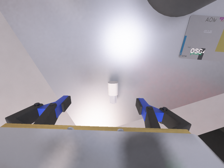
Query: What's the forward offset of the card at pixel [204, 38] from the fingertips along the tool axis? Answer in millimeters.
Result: 36 millimeters
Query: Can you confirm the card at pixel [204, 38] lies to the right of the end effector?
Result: yep
